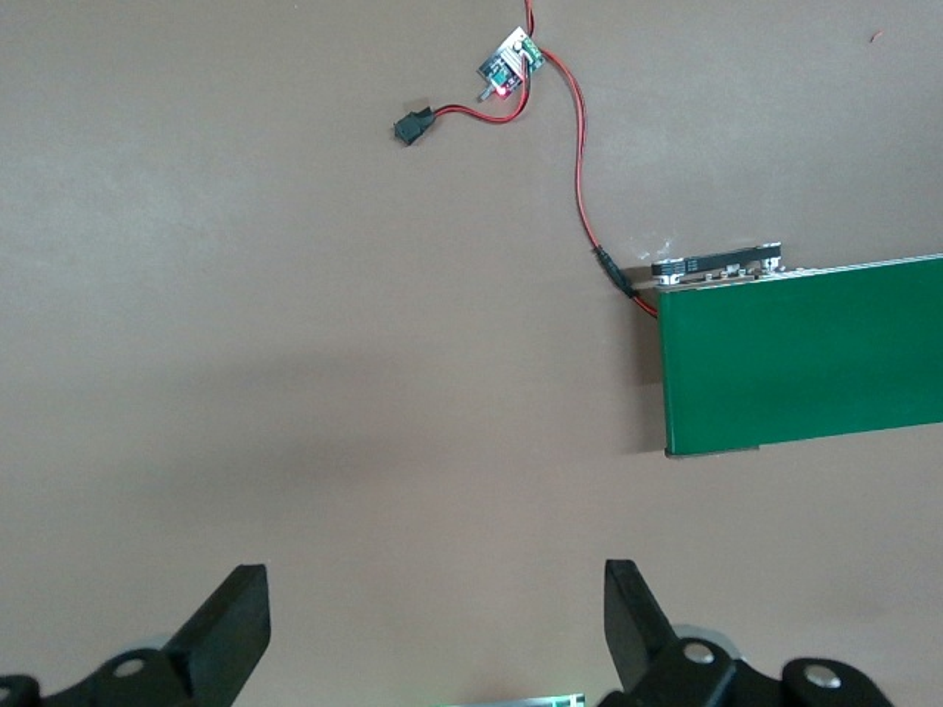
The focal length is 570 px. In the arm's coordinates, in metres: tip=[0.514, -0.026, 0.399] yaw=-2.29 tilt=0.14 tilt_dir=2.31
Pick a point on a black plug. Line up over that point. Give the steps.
Black plug: at (414, 124)
Spot straight below the gripper: (471, 329)
Error right in the picture ≈ -0.047 m
Error up in the picture ≈ 0.189 m
Picture right, in the arm's axes = (cos(yaw), sin(yaw)) = (cos(-2.29), sin(-2.29)) = (-0.659, -0.752)
Picture up, in the arm's axes = (-sin(yaw), cos(yaw)) = (0.752, -0.659)
Move = error right * picture right + error up * picture up = -0.047 * (-0.659, -0.752) + 0.189 * (0.752, -0.659) = (0.173, -0.089) m
Goal = tip + move = (0.514, -0.026) + (0.173, -0.089) = (0.687, -0.115) m
Length of the move = sqrt(0.173^2 + (-0.089)^2) = 0.195 m
Already lined up (within 0.02 m)? 0.195 >= 0.02, so no
